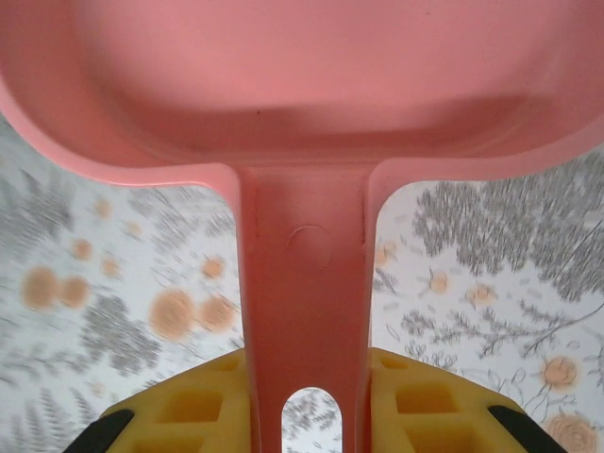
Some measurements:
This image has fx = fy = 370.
the surface at (x=544, y=38) depth (from camera): 0.088 metres
the surface at (x=159, y=192) z distance from camera: 0.338 metres
the surface at (x=216, y=399) distance from viewpoint: 0.070 metres
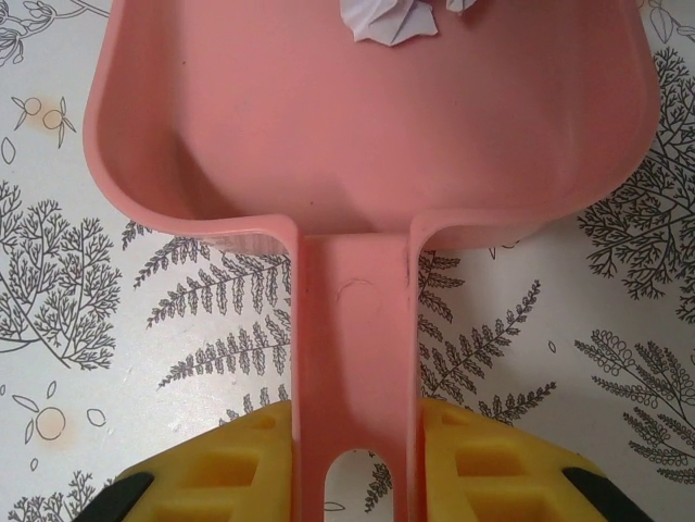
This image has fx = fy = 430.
the surface at (x=576, y=255) depth (from camera): 0.121 metres
the surface at (x=380, y=272) z distance from camera: 0.091 metres
the surface at (x=106, y=418) distance from viewpoint: 0.122 metres
